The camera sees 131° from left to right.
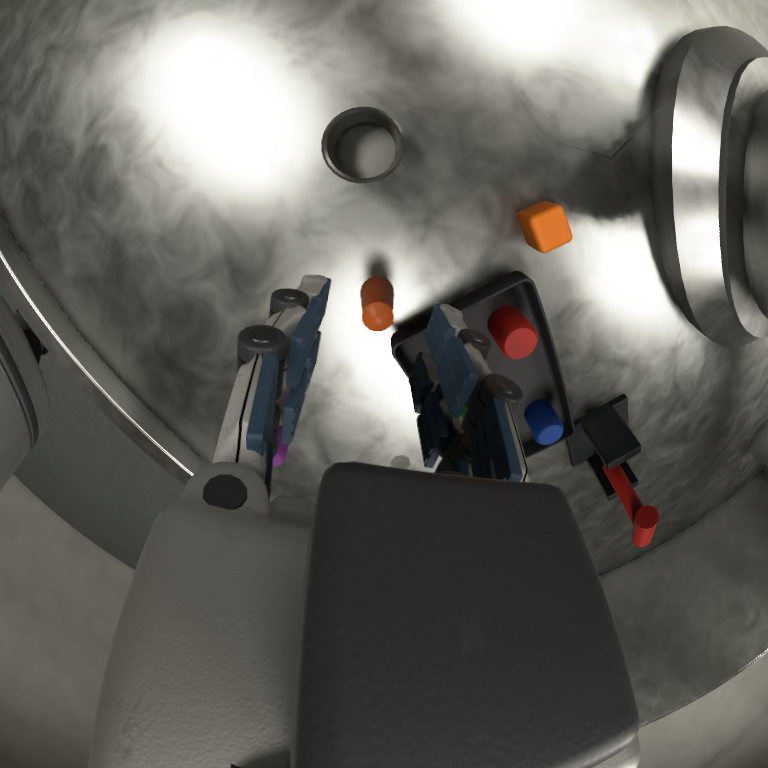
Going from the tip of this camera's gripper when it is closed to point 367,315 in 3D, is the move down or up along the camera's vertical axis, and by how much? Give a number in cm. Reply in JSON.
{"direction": "up", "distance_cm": 3.6}

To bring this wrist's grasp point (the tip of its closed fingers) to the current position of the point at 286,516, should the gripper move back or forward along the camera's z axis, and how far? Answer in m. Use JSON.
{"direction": "back", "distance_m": 0.097}

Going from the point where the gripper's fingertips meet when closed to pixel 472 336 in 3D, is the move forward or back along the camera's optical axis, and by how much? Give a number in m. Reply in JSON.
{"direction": "back", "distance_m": 0.020}

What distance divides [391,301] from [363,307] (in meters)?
0.024

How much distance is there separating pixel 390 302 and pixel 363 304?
20 mm

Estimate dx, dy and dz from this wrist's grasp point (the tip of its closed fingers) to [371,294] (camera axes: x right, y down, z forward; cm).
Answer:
(-0.4, -5.5, 10.1)

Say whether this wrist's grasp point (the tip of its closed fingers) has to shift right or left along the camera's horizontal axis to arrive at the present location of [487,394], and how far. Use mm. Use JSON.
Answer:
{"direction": "right", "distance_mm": 38}

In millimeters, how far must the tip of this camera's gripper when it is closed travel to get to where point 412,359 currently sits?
179

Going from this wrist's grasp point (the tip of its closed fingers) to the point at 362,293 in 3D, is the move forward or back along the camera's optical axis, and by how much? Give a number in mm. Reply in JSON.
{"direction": "forward", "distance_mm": 117}

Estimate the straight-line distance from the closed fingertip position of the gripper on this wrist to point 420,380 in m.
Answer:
0.027

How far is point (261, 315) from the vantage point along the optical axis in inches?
11.64

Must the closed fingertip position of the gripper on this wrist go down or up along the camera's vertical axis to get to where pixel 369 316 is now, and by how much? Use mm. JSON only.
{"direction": "up", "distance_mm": 35}

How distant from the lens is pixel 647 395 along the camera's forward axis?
368mm

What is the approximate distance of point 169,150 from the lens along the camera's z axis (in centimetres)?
19.7

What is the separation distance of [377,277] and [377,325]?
60 mm

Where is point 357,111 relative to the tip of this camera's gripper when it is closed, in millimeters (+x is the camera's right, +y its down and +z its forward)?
(-12, -157, 13)

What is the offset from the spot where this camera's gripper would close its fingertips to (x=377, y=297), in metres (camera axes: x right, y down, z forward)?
(0.000, -0.050, 0.094)

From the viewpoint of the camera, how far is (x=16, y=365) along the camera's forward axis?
0.269 metres

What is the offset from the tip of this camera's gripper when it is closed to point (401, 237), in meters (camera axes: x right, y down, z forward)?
(0.020, -0.107, 0.110)

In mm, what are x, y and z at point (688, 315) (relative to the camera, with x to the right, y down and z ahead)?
(367, -82, 280)
